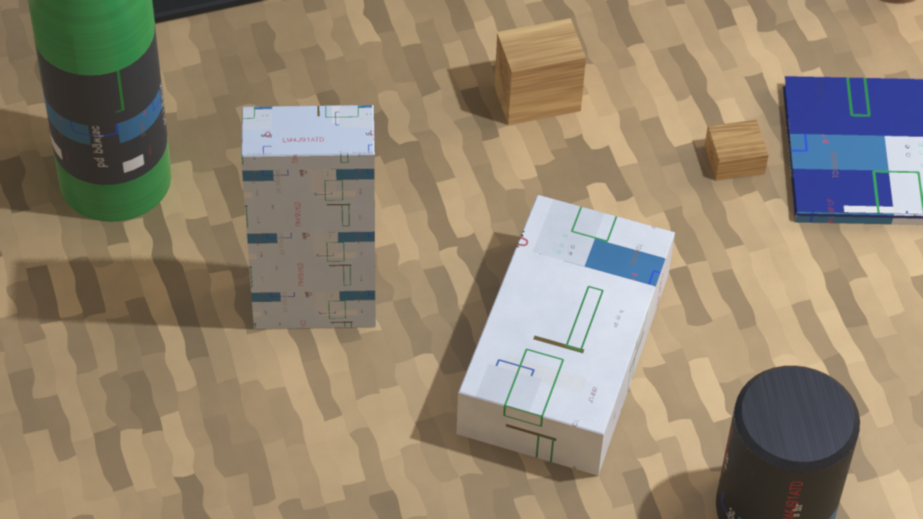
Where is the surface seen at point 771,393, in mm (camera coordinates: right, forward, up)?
(182, 1456, -79)

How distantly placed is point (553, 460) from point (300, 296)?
0.632ft

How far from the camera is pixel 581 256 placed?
62.53 inches

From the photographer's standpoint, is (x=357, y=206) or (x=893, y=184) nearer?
(x=357, y=206)

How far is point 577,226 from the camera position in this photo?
1.603 metres

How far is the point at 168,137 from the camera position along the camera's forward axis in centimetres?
170.2

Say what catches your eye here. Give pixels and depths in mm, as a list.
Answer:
- block [539,71]: 1678 mm

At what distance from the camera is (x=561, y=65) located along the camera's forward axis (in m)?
1.678

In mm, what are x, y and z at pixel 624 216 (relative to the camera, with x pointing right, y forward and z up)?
(110, 1670, 29)

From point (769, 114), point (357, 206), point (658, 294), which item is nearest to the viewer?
point (357, 206)

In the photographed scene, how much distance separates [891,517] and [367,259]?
36.3cm

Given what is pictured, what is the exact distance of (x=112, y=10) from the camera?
1.504m

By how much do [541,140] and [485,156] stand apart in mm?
42

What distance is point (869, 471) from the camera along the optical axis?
5.101 ft

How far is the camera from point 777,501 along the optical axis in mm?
1458

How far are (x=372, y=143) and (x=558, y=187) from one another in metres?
0.244

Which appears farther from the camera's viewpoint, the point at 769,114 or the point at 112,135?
the point at 769,114

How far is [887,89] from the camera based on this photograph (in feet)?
5.671
